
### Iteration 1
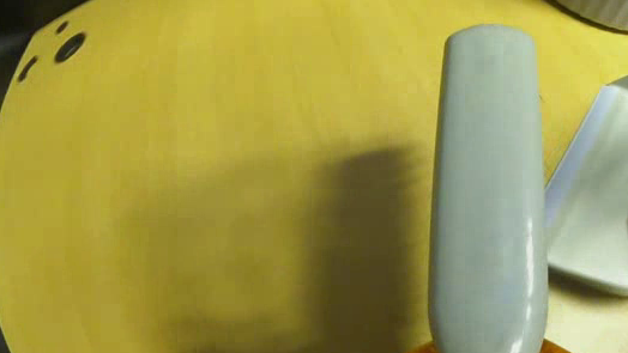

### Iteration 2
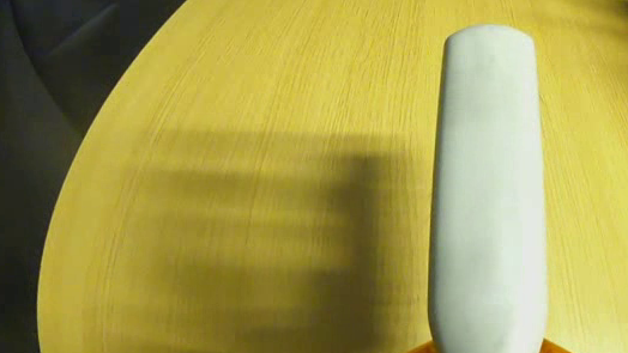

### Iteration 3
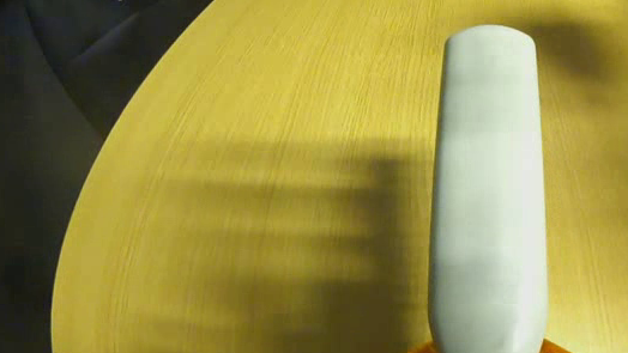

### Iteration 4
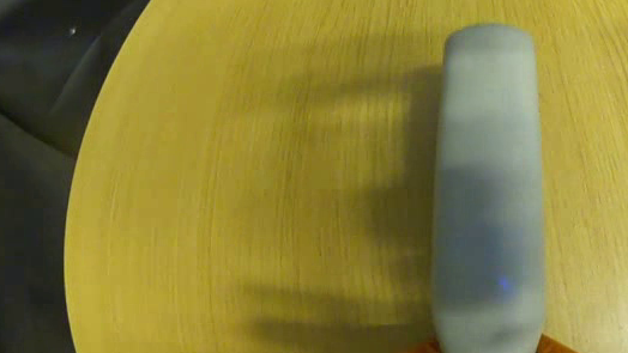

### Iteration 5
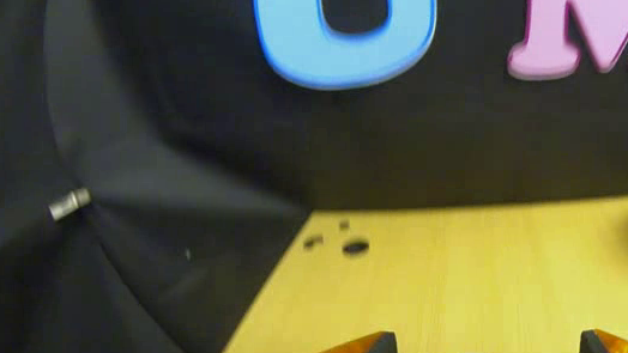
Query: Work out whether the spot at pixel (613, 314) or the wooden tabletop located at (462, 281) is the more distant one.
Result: wooden tabletop located at (462, 281)
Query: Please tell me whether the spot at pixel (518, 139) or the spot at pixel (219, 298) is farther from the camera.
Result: spot at pixel (219, 298)
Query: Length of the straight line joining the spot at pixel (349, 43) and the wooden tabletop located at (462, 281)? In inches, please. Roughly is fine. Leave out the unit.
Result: 16
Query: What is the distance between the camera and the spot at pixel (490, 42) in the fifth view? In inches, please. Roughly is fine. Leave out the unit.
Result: 18
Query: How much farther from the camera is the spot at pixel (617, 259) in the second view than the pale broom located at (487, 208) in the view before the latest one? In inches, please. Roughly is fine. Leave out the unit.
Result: 4
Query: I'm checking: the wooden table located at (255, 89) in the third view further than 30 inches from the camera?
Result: No.
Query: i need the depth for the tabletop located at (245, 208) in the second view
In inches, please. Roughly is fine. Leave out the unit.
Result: 11
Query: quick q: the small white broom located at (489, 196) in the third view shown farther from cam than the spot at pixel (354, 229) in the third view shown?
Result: No.
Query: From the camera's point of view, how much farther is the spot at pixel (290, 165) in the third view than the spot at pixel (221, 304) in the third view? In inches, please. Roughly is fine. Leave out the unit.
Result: 2
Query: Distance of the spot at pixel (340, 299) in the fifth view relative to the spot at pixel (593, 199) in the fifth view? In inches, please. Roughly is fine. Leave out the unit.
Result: 19
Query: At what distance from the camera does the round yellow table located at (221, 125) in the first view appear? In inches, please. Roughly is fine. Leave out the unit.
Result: 11
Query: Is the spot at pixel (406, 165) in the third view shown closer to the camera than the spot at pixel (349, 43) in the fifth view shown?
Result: Yes.
